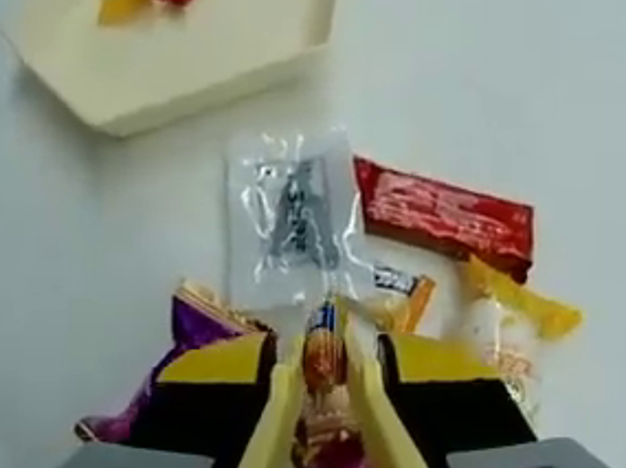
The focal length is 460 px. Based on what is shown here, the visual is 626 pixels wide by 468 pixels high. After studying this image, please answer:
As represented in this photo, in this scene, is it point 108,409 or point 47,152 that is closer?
point 108,409

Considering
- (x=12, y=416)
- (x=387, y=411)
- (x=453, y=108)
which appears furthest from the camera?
(x=453, y=108)

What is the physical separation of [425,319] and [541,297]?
1.87 inches

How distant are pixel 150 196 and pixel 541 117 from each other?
7.91 inches

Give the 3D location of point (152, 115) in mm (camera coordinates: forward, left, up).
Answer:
(201, 75, 52)

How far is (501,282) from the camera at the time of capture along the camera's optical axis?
0.173 m

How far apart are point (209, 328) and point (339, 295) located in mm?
49

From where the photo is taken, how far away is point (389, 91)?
9.02 inches

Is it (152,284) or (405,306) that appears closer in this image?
(405,306)

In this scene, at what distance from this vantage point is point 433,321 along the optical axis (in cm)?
17.9

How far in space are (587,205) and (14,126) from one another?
12.44 inches

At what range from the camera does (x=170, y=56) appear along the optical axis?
242mm

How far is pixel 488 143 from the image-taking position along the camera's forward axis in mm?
213

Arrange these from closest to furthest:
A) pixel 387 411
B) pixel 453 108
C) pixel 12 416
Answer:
pixel 387 411, pixel 12 416, pixel 453 108

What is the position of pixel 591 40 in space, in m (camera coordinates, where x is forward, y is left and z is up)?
(0.241, -0.181, 0.116)

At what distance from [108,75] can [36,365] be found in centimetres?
16.4

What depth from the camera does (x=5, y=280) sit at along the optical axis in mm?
193

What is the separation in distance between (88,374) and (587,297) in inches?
8.36

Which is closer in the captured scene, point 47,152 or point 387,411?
point 387,411

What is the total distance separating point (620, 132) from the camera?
0.210 m

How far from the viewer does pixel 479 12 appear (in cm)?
25.3

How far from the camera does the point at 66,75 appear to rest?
24.0cm

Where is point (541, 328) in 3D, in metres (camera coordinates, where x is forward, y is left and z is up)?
(0.167, -0.089, -0.041)
